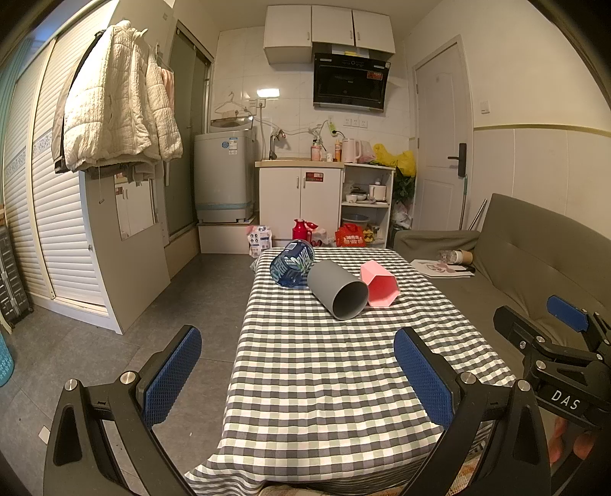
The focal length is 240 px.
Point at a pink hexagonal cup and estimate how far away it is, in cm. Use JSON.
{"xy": [379, 284], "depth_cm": 39.8}
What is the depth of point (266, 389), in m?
0.239
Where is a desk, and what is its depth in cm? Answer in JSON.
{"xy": [328, 381], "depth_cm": 25.0}
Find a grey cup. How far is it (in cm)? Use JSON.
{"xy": [337, 289], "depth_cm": 34.2}
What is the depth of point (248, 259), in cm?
191.1
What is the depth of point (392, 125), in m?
2.003
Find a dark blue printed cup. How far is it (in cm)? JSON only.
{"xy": [291, 265], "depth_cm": 44.9}
